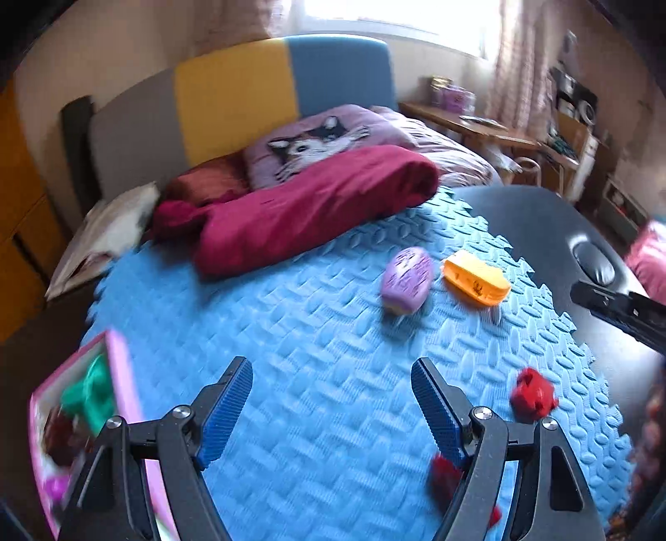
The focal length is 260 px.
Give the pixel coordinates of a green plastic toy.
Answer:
(90, 398)

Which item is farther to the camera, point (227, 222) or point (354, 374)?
point (227, 222)

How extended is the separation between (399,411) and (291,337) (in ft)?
0.340

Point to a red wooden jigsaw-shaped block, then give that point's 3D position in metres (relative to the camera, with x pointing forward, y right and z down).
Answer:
(534, 393), at (0.139, 0.158, 0.081)

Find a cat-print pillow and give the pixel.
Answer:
[316, 144]

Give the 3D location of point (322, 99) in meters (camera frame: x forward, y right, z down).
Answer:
(0.664, -0.026, -0.621)

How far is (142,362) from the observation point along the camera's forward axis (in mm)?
189

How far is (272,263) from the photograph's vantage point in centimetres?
25.9

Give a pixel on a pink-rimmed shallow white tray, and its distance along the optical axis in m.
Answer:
(121, 375), 0.156 m

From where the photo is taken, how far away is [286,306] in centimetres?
22.6

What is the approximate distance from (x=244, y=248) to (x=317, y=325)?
10.8cm

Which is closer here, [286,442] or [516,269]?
[286,442]

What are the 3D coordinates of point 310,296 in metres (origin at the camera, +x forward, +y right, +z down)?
(0.232, -0.018, 0.006)

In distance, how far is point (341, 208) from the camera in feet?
0.865

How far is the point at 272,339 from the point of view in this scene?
20.5 cm

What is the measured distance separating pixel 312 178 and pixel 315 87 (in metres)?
0.603

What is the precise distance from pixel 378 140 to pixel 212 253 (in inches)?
17.18

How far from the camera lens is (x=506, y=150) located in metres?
0.807

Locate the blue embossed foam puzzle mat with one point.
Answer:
[316, 333]

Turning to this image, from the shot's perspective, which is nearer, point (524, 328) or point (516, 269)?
point (524, 328)

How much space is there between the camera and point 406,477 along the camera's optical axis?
0.428 feet

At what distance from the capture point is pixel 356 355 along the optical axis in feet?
0.633
